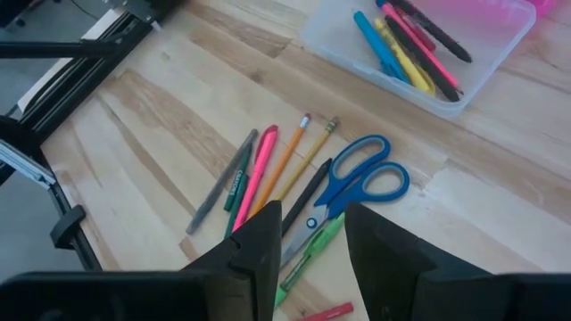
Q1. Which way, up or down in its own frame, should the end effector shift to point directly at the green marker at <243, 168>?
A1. Down.

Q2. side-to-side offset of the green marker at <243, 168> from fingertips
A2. 6.4 cm to the left.

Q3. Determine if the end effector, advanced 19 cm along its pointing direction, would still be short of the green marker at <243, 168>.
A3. Yes.

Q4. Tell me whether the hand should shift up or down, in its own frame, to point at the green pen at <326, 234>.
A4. Down.

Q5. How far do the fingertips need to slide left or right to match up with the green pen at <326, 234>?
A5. 2.9 cm to the right.

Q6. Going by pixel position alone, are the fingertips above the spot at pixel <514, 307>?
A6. Yes.

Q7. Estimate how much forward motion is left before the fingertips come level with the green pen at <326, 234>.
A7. 14.9 cm.

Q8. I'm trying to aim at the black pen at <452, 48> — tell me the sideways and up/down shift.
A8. 17.2 cm to the right; 6.2 cm up.

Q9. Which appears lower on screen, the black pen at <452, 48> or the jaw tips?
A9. The jaw tips.

